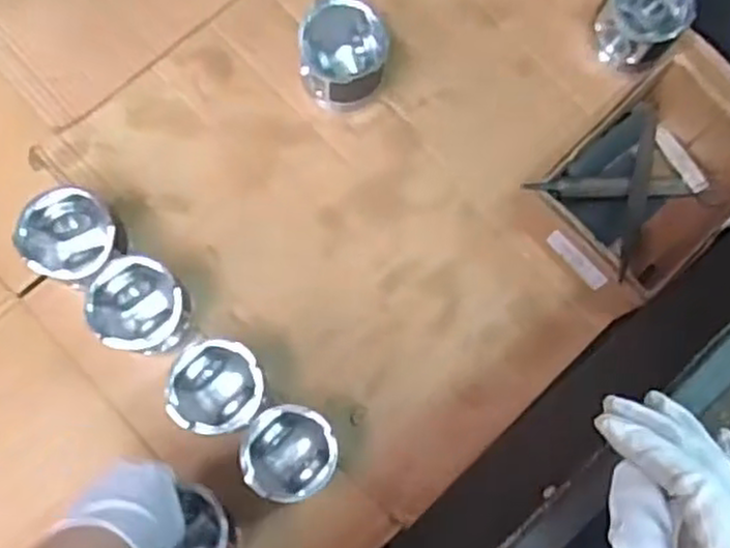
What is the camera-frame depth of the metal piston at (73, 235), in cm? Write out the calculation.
Edge pixels: (12, 235), (121, 235)
Real size across the line of sight ≈ 10.1 cm
Size in the image = 121 − 12 = 109 px
Focal length ≈ 770 px
Distance = focal length × real size ÷ size in the image = 770 × 10.1 ÷ 109 = 71.3 cm
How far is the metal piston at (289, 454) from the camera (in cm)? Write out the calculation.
Edge pixels: (239, 454), (340, 454)
Real size across the line of sight ≈ 9.3 cm
Size in the image = 340 − 239 = 101 px
Distance = focal length × real size ÷ size in the image = 770 × 9.3 ÷ 101 = 70.9 cm
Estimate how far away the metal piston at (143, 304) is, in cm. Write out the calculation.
Edge pixels: (83, 306), (189, 306)
Real size across the line of sight ≈ 9.8 cm
Size in the image = 189 − 83 = 106 px
Distance = focal length × real size ÷ size in the image = 770 × 9.8 ÷ 106 = 71.2 cm
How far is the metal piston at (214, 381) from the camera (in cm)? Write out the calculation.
Edge pixels: (165, 387), (264, 387)
Real size across the line of sight ≈ 9.2 cm
Size in the image = 264 − 165 = 99 px
Distance = focal length × real size ÷ size in the image = 770 × 9.2 ÷ 99 = 71.6 cm
